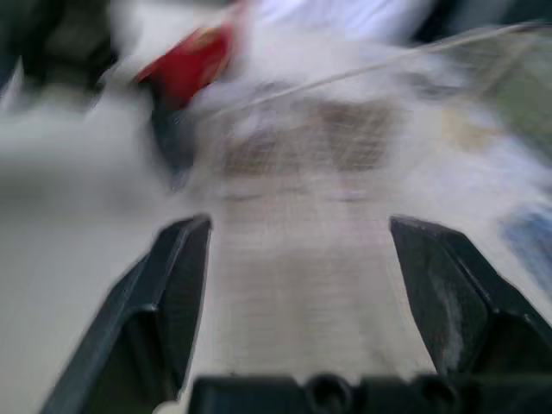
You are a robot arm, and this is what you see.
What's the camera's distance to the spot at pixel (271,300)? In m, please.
0.299 m

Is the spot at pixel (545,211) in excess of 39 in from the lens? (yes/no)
no

